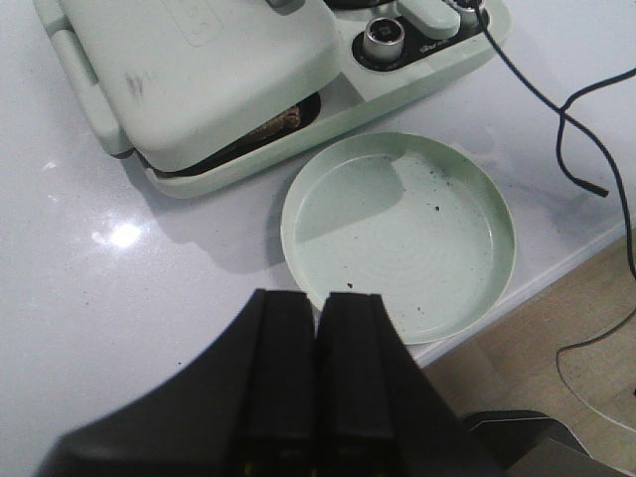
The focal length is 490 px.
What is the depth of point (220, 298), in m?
0.375
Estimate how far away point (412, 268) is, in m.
0.385
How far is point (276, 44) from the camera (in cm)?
32.6
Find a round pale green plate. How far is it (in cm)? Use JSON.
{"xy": [392, 216], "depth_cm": 40.6}
